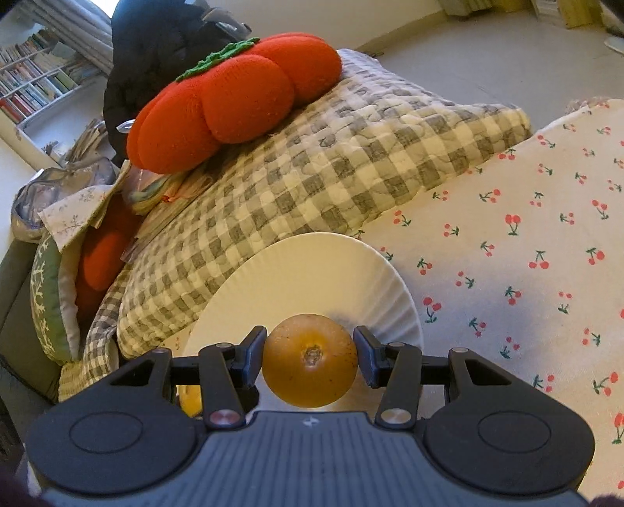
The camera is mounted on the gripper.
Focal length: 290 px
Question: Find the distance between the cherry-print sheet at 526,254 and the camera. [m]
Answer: 0.153 meters

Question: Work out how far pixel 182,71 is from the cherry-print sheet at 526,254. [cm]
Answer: 101.9 centimeters

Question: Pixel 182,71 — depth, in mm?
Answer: 726 millimeters

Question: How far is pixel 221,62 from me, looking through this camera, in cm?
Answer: 31.0 centimeters

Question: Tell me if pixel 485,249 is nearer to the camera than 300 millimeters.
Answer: yes

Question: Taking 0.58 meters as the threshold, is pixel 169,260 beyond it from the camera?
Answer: no

